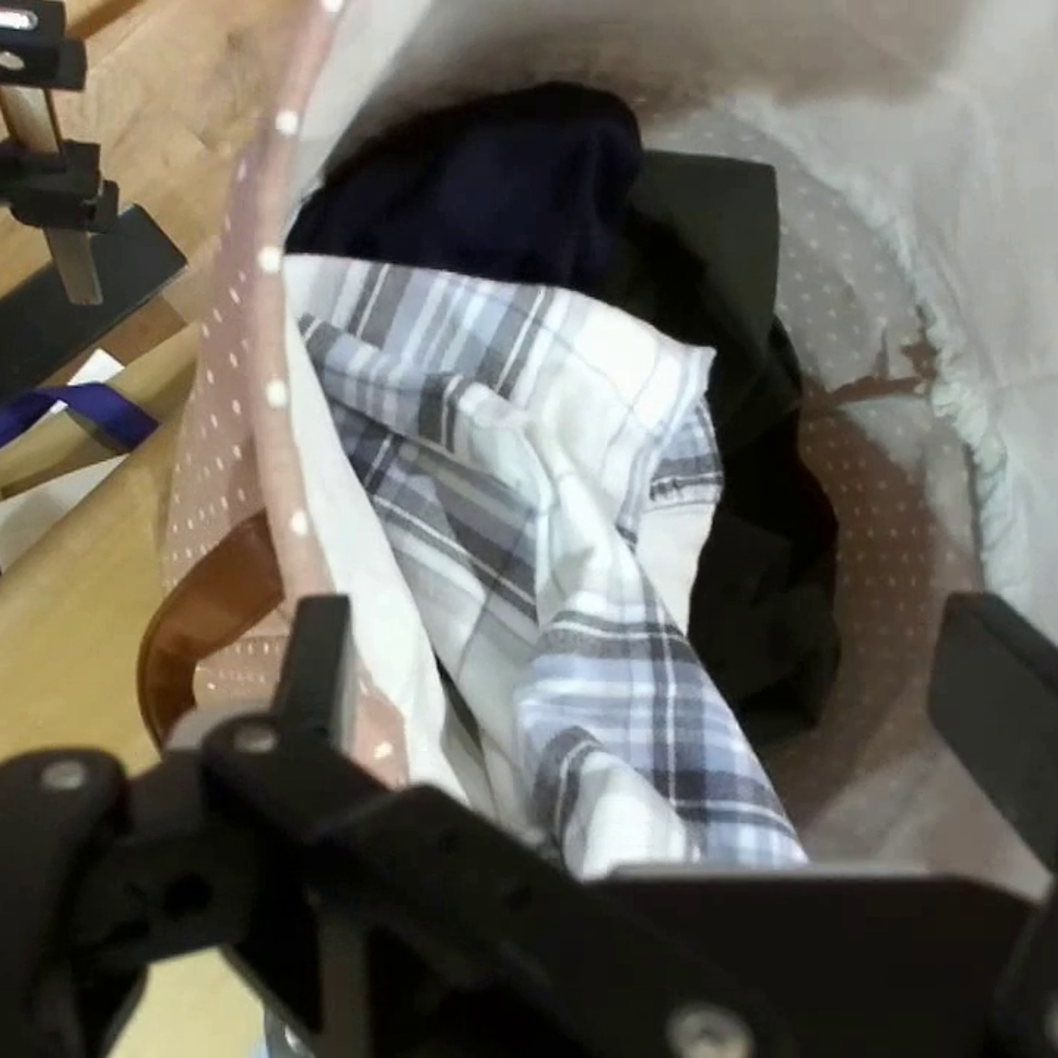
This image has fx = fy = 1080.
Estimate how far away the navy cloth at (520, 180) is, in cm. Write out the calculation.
Actual size ≈ 10.3 cm
Opposite edges: (352, 156), (630, 197)
Size in pixels = √((630 − 352)² + (197 − 156)²) = 281 px
Depth = focal length × actual size / size in pixels = 1080 × 10.3 / 281 = 39.6 cm
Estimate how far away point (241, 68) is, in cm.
106.6
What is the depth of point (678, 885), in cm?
9.6
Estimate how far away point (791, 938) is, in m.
0.09
